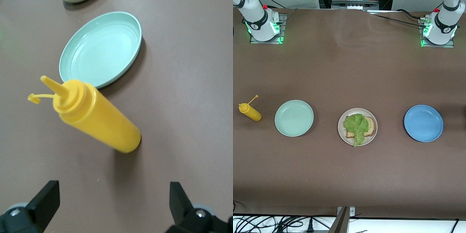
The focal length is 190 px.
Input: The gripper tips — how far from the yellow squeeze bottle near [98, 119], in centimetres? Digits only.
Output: 7.0
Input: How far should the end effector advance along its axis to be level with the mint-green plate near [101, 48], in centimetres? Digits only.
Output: 27.9
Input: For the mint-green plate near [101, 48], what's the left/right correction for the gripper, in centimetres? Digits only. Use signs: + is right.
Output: -4.8
